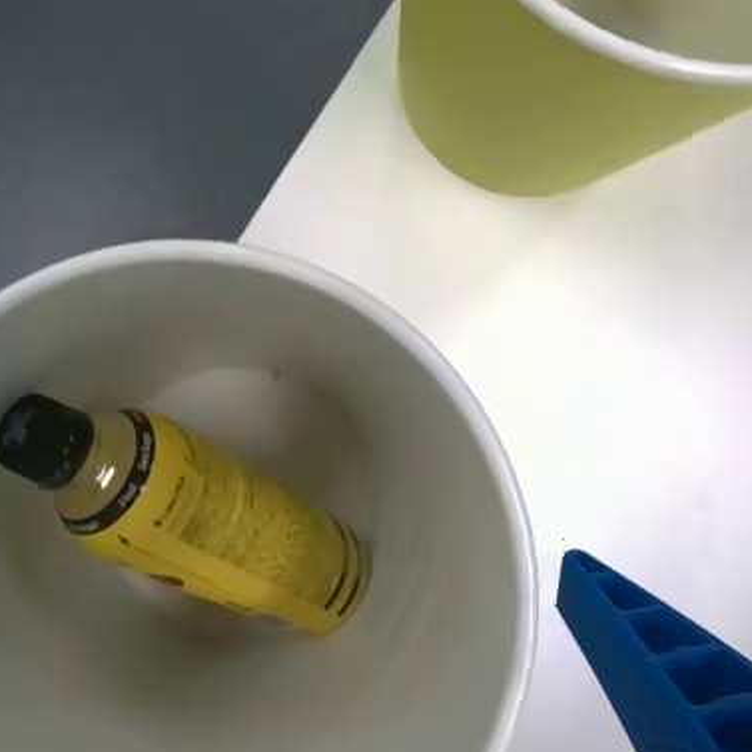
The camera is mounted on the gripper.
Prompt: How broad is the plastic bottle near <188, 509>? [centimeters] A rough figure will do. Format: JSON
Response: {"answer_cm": 6}

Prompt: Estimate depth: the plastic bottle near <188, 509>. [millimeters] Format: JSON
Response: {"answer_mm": 312}

